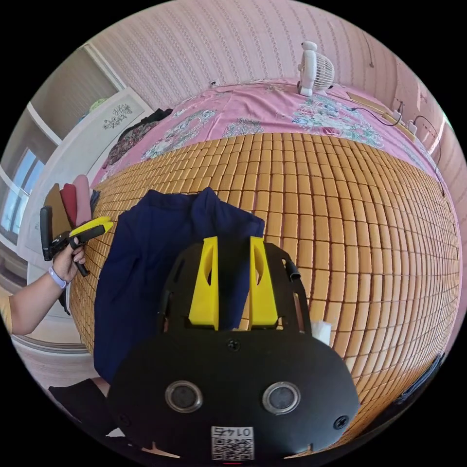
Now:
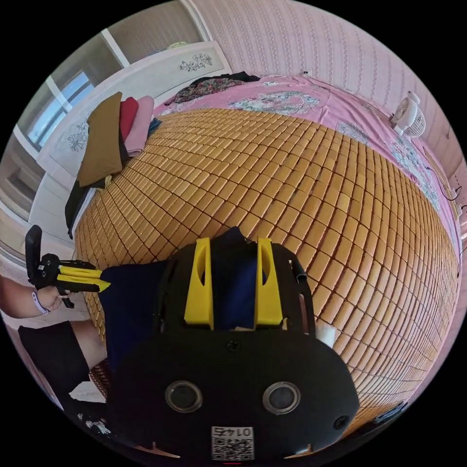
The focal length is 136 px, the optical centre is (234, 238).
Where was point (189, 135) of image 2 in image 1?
[115, 203]
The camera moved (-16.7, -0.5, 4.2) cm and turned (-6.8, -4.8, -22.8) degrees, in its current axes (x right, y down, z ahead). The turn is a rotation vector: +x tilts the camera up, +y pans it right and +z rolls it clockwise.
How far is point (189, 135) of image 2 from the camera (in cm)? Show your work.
In image 1: (115, 203)
Lens distortion: too large to triangulate
Depth ≈ 32.9 cm
